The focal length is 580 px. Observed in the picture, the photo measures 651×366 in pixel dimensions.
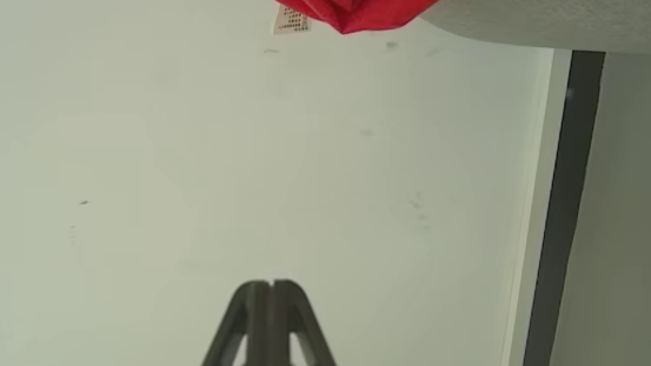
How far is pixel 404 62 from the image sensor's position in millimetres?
654

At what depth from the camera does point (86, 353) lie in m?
0.68

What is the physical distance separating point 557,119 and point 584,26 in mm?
411

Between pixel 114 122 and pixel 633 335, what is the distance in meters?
0.62

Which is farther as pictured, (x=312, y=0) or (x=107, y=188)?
(x=107, y=188)

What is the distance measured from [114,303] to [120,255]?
6.3 centimetres

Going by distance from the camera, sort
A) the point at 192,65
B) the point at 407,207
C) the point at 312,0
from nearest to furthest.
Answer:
the point at 312,0 < the point at 192,65 < the point at 407,207

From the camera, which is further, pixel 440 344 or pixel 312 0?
pixel 440 344

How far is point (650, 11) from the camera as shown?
0.802 ft

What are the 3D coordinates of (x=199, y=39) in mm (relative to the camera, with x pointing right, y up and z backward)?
(-129, 145, -610)

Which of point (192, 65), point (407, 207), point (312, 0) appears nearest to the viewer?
point (312, 0)

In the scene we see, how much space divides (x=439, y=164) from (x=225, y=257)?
0.28 m

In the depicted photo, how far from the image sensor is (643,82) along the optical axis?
2.114 ft

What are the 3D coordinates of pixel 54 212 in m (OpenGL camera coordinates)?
(-0.304, -0.032, -0.627)

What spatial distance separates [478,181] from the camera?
0.71 metres

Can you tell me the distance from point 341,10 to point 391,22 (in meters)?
0.03

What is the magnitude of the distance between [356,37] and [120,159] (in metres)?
0.28

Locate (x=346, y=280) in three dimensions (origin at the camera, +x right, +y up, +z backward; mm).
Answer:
(27, -124, -714)

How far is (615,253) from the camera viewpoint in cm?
67.9

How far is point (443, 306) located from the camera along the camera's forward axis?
0.75 metres

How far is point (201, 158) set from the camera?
64.3 cm

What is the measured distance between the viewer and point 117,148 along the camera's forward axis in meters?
0.62
